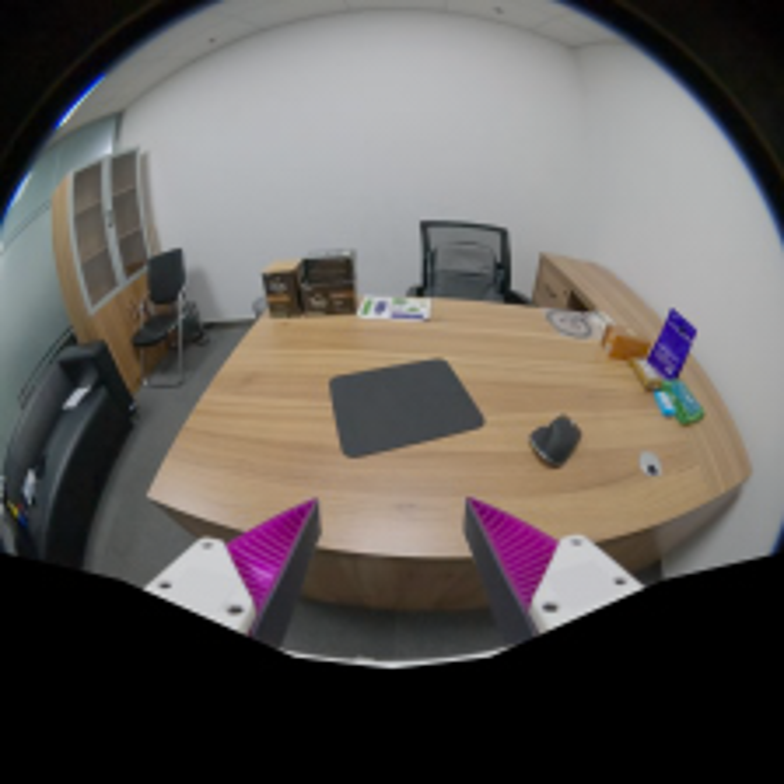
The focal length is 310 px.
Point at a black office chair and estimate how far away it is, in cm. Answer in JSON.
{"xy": [463, 260], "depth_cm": 118.7}
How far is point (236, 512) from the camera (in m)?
0.397
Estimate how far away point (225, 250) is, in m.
1.866
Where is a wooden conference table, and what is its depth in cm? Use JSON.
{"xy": [281, 439], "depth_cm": 50.8}
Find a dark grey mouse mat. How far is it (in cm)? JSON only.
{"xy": [407, 404], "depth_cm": 57.1}
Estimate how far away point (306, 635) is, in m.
0.793
